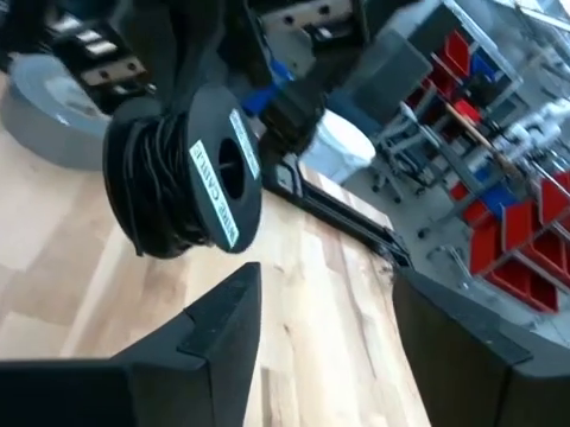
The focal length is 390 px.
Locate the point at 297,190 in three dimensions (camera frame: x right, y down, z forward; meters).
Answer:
(0.022, -0.040, 0.661)

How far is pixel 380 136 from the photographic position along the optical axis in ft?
10.632

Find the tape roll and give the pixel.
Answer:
(62, 96)

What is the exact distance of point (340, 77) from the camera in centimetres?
56.5

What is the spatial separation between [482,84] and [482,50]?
614mm

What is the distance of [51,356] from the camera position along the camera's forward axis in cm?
27.5

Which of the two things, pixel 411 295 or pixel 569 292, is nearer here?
pixel 411 295

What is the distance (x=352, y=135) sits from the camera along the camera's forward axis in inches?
74.96

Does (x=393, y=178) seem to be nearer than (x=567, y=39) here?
Yes

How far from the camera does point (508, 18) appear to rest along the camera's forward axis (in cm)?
454.0

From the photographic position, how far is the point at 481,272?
293.3 centimetres

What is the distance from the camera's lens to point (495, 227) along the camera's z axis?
3.057m

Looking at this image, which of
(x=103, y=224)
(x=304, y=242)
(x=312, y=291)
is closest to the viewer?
(x=103, y=224)

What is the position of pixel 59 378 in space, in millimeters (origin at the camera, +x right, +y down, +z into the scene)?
(-20, 15, 35)

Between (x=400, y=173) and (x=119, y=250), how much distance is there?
13.726ft

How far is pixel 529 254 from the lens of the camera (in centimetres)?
281.4

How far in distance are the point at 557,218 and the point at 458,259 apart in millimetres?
823

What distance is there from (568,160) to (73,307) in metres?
3.584
